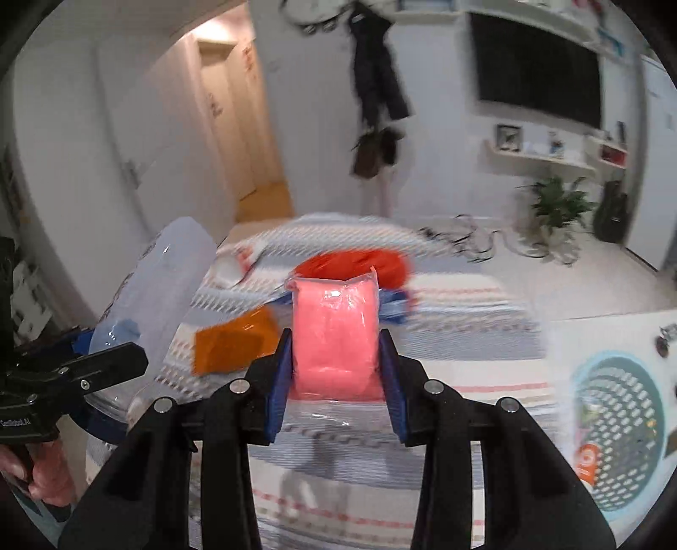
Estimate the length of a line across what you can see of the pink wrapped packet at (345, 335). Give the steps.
Real span ≈ 3.4 cm
Edge pixels: (292, 337), (378, 334)
Apparent span = √((378 - 292)² + (337 - 334)²) = 86 px
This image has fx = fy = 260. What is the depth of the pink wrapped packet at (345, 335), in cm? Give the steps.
Distance = focal length × real span / apparent span = 260 × 3.4 / 86 = 10.3 cm
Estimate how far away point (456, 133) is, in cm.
135.7
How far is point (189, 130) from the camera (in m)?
1.681
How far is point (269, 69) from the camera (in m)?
1.295
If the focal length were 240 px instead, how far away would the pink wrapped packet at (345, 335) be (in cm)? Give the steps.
Distance = focal length × real span / apparent span = 240 × 3.4 / 86 = 9.5 cm
